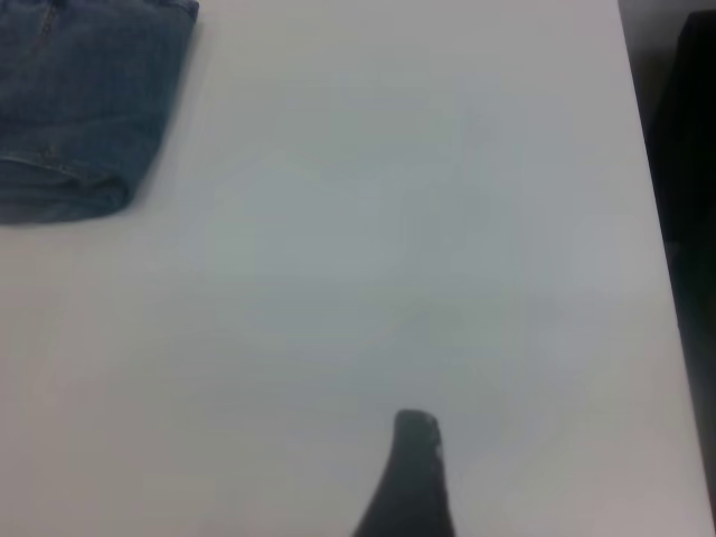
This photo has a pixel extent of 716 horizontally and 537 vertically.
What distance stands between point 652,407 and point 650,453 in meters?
0.029

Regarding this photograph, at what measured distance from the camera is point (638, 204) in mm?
497

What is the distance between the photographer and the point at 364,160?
525mm

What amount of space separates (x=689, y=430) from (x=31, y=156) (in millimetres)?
492

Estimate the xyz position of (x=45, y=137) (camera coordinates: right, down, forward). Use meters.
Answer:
(-0.235, -0.107, 0.527)

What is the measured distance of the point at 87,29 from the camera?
1.948ft

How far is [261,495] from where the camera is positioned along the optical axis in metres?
0.397

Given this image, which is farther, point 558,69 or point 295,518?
point 558,69

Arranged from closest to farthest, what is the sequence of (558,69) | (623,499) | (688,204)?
(623,499) < (558,69) < (688,204)

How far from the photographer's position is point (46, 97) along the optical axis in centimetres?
54.9

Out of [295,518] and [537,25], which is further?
[537,25]

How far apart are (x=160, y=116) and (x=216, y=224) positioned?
115mm

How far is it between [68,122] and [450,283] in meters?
0.321

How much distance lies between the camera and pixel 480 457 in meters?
0.404

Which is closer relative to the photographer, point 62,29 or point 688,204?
point 62,29

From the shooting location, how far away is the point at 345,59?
0.584 meters

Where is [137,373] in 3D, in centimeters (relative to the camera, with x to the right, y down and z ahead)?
(-13.8, 6.2, 43.9)

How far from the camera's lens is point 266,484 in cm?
39.9

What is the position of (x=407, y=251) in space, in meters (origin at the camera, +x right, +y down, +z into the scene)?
(0.040, -0.018, 0.481)

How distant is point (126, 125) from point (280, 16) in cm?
18.0

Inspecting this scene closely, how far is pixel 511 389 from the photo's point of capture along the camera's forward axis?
425 mm

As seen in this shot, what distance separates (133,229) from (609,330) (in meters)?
0.337

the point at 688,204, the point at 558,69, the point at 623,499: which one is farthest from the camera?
the point at 688,204
